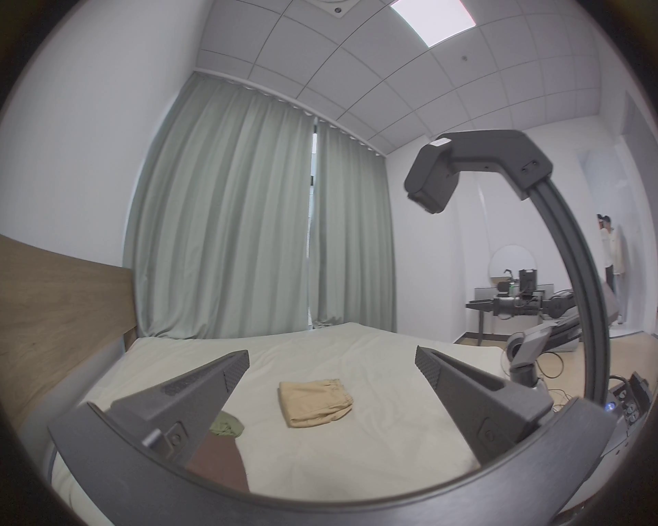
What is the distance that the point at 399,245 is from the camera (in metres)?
2.402

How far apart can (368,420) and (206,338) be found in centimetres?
124.3

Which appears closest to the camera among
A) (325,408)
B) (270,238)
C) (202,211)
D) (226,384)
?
(226,384)

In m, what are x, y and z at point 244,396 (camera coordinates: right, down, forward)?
(-0.317, 0.503, 0.534)

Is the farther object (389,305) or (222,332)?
(389,305)

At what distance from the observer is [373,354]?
1.016 meters

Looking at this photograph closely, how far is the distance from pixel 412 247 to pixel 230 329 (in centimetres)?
227.5

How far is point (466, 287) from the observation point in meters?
2.166

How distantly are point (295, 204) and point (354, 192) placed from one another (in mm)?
857

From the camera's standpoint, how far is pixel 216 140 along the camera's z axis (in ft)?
3.945

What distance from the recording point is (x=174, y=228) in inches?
40.71

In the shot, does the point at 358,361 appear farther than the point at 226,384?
Yes

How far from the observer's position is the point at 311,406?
471 mm

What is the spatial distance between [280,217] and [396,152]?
2.280 m

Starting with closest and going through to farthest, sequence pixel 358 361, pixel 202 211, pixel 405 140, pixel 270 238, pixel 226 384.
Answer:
pixel 226 384 < pixel 358 361 < pixel 202 211 < pixel 270 238 < pixel 405 140

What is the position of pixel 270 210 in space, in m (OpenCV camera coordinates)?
(-0.512, -0.469, 1.497)

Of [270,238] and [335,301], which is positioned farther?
[335,301]

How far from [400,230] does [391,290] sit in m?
0.850

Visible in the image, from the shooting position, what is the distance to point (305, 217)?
1.708 metres

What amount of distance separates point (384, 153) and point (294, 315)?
2.854 meters

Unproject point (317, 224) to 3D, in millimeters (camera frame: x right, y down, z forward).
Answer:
(-111, -391, 1779)

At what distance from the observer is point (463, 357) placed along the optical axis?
79.9 cm

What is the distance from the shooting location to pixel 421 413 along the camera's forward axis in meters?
0.441
